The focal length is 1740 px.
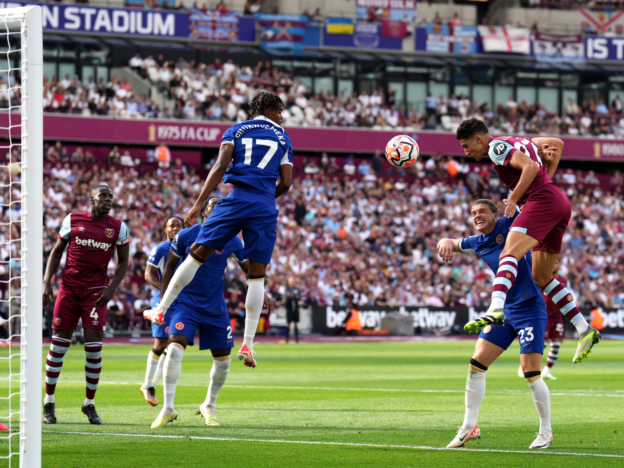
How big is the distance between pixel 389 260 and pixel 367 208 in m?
5.37

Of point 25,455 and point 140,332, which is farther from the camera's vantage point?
point 140,332

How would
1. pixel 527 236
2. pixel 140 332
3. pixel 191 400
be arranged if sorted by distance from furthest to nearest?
pixel 140 332
pixel 191 400
pixel 527 236

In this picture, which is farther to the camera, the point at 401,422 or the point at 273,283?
the point at 273,283

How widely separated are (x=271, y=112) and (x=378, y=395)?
10.7m

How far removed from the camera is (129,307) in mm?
58362

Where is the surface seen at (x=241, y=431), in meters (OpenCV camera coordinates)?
(-0.73, 2.04, 18.00)

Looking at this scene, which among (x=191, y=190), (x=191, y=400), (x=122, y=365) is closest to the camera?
(x=191, y=400)

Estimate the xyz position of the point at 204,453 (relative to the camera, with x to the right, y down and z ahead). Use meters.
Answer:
(-0.91, 1.87, 14.84)

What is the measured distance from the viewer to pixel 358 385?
30267 mm

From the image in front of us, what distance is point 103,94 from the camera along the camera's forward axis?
78605 mm

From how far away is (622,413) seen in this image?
21727mm

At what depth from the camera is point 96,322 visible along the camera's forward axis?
1996cm

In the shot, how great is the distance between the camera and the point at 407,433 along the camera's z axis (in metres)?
17.9

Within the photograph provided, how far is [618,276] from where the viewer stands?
7603cm

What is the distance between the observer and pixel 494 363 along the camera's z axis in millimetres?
43135

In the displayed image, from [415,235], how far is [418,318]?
10.2 m

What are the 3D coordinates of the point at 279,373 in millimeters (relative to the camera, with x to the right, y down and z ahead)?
(-662, 2866, 35717)

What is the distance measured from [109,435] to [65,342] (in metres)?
3.10

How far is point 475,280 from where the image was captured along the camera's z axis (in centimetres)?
7133

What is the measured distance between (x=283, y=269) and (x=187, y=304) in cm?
4708

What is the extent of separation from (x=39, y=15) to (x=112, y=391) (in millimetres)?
16098
